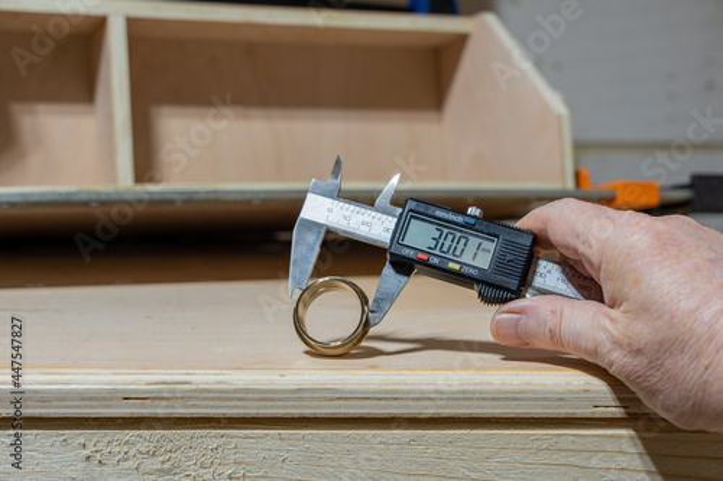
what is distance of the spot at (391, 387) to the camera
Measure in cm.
approx. 35.7 cm
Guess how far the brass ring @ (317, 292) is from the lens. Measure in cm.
approx. 40.2 cm
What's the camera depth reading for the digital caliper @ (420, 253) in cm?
approx. 40.4 cm
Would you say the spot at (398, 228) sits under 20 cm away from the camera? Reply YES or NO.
NO
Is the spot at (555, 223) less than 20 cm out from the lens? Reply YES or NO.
NO
